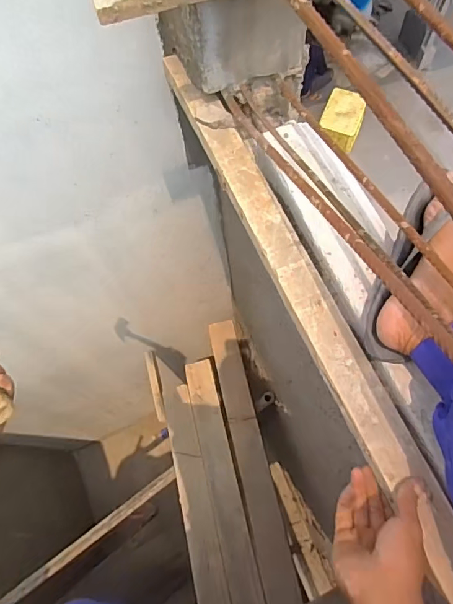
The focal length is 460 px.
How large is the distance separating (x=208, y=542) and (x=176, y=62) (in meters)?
1.518

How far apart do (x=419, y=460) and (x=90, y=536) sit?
62.14 inches

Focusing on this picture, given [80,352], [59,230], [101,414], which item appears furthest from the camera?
[101,414]

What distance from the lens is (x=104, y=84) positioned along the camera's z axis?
2.429 feet

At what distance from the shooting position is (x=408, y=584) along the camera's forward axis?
1.383ft

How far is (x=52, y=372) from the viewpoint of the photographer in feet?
7.015

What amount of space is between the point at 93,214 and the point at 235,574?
1.270m

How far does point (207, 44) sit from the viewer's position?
1.945 feet

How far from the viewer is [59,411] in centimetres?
239.7

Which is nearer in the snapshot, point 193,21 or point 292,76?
point 193,21

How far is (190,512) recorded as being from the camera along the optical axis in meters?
1.693

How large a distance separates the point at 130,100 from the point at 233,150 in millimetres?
252

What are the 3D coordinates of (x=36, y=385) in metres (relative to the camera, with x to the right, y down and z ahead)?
(-0.862, 0.368, 2.176)

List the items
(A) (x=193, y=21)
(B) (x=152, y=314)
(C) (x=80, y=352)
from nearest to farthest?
(A) (x=193, y=21) → (B) (x=152, y=314) → (C) (x=80, y=352)

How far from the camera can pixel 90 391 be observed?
7.526 ft

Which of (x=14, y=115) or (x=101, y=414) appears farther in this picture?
(x=101, y=414)

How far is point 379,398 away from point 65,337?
160.5 cm

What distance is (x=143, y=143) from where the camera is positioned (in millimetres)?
901

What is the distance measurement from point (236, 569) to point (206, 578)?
0.101 m

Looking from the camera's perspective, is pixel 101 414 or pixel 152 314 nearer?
pixel 152 314

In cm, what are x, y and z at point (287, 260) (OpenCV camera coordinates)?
(8.3, -5.8, 61.7)

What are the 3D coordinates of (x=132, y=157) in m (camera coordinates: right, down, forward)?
(-0.192, -0.300, 0.926)

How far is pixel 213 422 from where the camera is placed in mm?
1774
